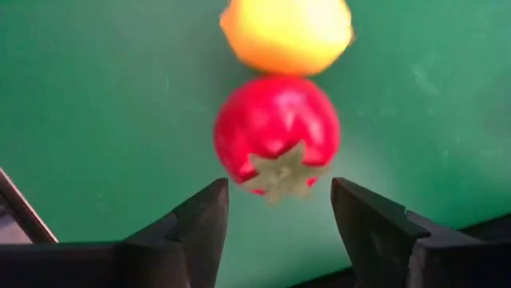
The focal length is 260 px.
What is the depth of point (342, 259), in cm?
21.0
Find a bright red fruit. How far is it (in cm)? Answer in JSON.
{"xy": [277, 136], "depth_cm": 11.5}
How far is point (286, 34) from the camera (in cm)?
12.3
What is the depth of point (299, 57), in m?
0.130
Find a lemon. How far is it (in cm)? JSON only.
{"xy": [290, 35], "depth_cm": 12.4}
